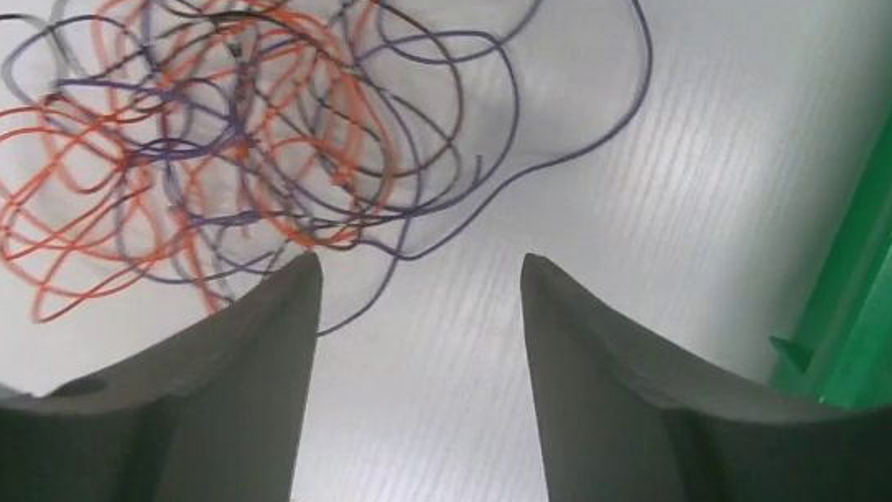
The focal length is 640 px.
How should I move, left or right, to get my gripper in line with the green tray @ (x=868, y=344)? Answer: Looks like right.
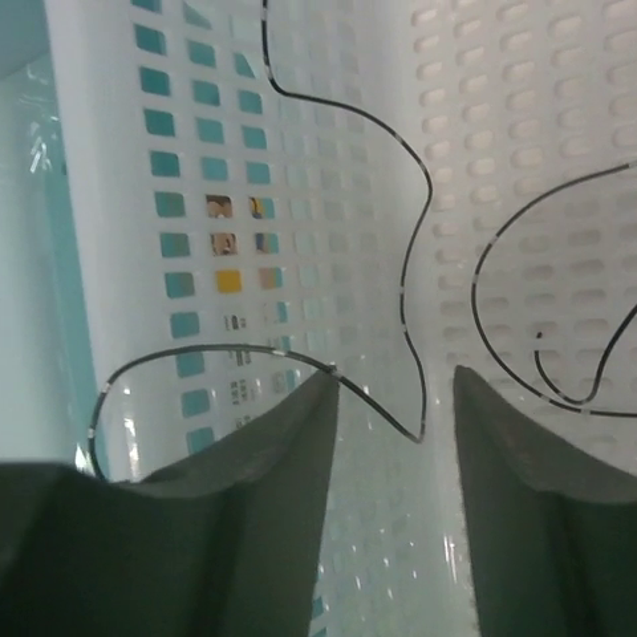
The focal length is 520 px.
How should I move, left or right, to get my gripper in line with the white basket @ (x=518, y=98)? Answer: Looks like right.
